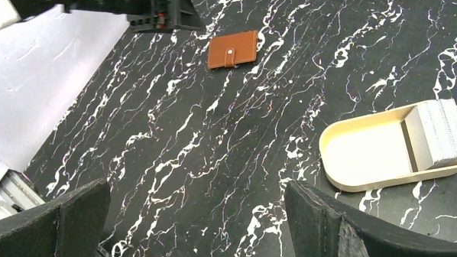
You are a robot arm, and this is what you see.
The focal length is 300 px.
### Is the gripper going to be short of the tan oval tray at 364,151 even after moving 0.3 meters in the direction it points?
(A) No
(B) Yes
A

### Sideways move to line up with the tan oval tray at 364,151, please.
(A) left: 0.242 meters
(B) right: 0.242 meters
B

